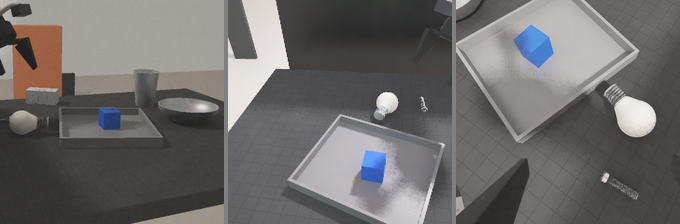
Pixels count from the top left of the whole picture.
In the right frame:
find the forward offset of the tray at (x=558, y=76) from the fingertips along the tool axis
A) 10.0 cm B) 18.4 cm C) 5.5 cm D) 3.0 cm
B

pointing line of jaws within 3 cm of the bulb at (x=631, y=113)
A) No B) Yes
A

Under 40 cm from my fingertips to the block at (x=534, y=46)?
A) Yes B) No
A

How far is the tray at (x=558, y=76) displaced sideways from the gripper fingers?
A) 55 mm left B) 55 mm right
A

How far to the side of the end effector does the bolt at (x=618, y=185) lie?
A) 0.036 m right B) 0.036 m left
A

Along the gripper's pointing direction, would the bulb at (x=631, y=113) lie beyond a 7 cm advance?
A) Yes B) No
A

